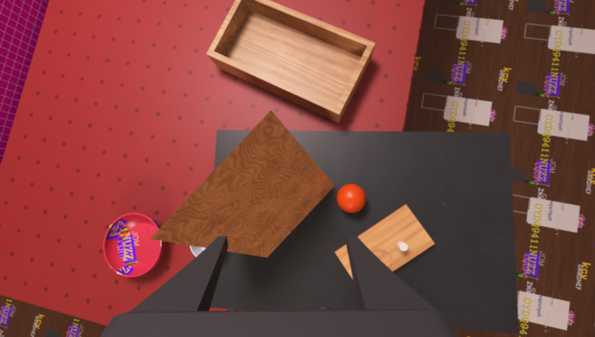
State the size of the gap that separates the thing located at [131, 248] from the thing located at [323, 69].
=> Around 25.5 centimetres.
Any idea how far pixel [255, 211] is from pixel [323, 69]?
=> Around 24.8 centimetres.
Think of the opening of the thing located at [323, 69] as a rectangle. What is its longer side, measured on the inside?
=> Around 20.2 centimetres.
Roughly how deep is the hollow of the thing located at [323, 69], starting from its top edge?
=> Around 3.4 centimetres.
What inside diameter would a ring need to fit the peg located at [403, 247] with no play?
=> Around 1.1 centimetres.
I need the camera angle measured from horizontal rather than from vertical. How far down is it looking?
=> Around 81 deg.
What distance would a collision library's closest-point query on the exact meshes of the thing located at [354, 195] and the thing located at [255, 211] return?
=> Around 1.4 centimetres.
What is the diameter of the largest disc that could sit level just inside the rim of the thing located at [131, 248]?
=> Around 8.9 centimetres.
